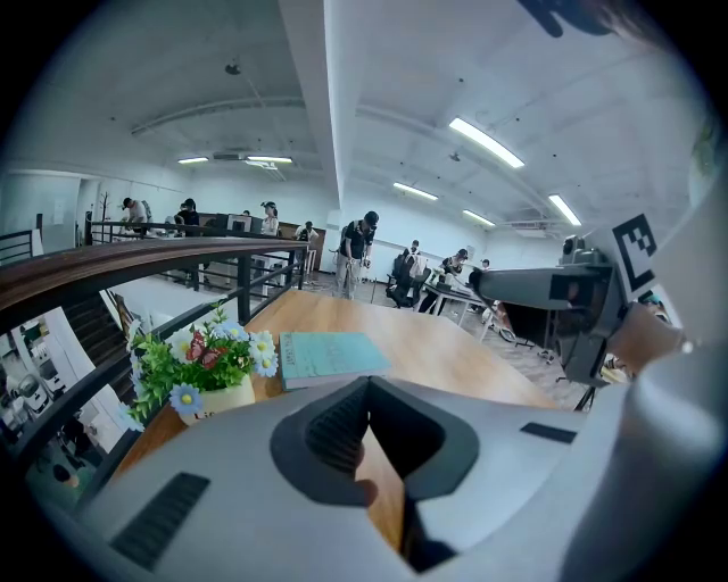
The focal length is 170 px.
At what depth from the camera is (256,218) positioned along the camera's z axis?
216.6 centimetres

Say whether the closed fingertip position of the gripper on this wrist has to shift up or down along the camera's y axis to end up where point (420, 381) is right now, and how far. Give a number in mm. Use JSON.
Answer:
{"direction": "down", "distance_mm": 180}

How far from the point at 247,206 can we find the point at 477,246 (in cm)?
741.6

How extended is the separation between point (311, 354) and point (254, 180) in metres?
5.70

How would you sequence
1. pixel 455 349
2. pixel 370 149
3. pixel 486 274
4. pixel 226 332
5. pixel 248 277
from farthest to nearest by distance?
pixel 370 149 > pixel 248 277 > pixel 455 349 > pixel 226 332 > pixel 486 274

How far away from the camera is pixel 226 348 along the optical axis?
152 mm

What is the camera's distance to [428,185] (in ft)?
13.15

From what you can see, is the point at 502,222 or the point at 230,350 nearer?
the point at 230,350

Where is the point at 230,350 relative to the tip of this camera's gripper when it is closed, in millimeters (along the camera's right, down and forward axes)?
(-158, 15, 50)

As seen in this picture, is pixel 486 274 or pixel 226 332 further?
pixel 226 332

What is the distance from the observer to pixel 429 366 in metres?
0.47

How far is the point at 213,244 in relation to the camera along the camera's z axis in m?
0.43

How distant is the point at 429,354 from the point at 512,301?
0.50m

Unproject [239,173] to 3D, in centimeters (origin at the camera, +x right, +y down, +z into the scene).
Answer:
(-363.1, -345.9, 378.9)

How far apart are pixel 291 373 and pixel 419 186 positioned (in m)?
5.24

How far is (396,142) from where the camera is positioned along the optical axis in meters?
2.67

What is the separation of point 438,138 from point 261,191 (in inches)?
183.30

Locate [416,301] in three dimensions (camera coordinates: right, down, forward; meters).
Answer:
(0.834, 0.173, 2.581)

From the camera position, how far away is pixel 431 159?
9.561 feet

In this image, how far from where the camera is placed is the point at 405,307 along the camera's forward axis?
2644 mm

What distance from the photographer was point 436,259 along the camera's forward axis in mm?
5198

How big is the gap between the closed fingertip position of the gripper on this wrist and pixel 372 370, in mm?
282

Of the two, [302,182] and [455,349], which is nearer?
[455,349]

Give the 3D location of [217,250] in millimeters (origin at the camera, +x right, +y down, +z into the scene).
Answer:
(-474, -131, 453)

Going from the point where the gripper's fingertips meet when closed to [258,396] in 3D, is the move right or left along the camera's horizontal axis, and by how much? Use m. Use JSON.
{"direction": "left", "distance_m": 0.193}

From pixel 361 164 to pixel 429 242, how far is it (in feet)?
9.92

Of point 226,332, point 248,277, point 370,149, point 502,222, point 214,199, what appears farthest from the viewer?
point 502,222
